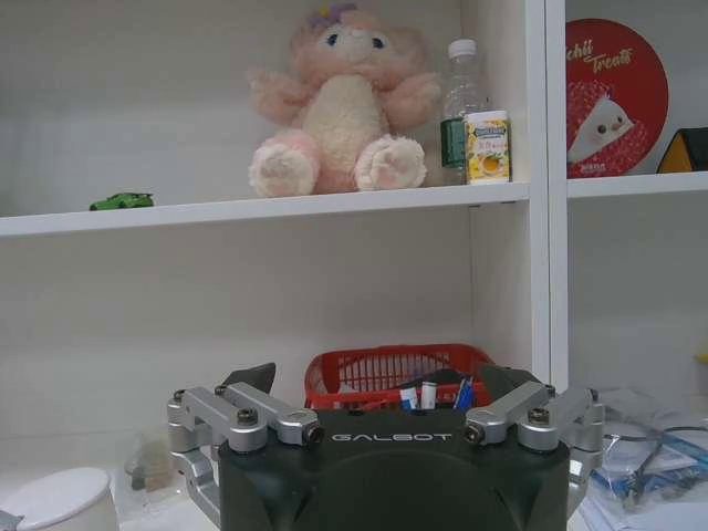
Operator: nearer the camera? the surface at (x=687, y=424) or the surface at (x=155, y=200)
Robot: The surface at (x=687, y=424).
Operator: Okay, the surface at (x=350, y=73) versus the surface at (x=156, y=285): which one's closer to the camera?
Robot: The surface at (x=350, y=73).
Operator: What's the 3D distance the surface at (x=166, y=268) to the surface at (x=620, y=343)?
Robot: Approx. 73.4 cm.
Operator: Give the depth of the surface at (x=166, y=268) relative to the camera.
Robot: Approx. 68.0 cm.
